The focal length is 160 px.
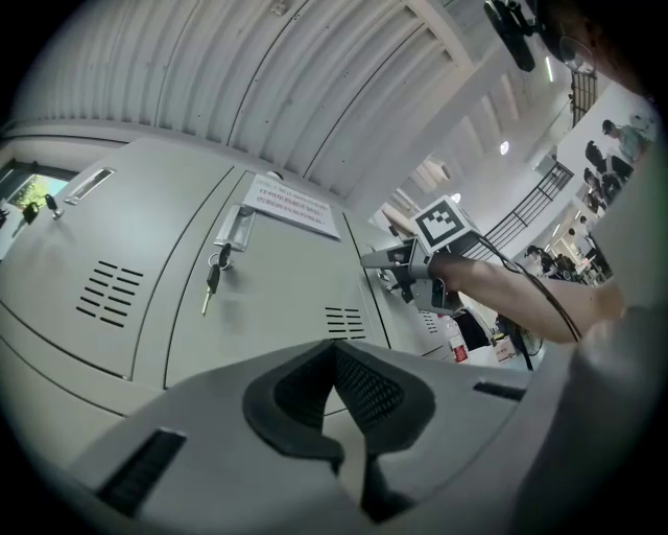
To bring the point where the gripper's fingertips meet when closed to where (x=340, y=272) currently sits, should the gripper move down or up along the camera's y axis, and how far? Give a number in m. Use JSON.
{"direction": "up", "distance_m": 0.037}

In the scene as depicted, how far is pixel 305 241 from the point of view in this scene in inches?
11.35

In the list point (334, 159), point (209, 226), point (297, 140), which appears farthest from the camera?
point (334, 159)

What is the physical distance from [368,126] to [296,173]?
2.513 ft

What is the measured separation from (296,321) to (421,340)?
293 millimetres

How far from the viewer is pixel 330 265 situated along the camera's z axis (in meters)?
0.287

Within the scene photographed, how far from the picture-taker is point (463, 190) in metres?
3.842

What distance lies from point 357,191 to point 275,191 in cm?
133.5

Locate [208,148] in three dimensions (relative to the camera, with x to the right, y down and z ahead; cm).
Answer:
(-91.9, -85.5, 84.0)

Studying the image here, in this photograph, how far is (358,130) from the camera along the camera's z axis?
1097 millimetres

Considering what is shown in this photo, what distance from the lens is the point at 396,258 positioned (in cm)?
24.9

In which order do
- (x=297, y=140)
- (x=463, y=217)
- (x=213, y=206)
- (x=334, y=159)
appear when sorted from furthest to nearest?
(x=334, y=159)
(x=297, y=140)
(x=213, y=206)
(x=463, y=217)

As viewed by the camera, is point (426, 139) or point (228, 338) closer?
point (228, 338)

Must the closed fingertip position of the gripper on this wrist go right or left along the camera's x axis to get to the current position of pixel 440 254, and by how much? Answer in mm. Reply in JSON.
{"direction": "right", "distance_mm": 146}

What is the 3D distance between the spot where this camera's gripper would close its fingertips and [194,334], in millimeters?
137

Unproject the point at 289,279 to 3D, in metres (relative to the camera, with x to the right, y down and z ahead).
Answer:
(-0.059, 0.023, 0.219)

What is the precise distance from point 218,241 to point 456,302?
354 millimetres

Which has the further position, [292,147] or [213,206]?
[292,147]

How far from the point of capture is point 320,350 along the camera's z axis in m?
0.090

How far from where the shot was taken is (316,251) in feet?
0.952

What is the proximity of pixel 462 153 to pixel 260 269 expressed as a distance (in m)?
5.346

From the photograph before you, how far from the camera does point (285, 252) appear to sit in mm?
244

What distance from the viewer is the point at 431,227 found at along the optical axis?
19.3cm

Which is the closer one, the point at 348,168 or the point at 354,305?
the point at 354,305

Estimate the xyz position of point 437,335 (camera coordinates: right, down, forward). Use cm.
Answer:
(29.4, 20.1, 36.5)

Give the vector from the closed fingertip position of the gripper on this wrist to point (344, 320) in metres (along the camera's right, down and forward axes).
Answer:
(0.012, 0.033, 0.119)

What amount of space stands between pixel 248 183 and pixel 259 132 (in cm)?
117.3
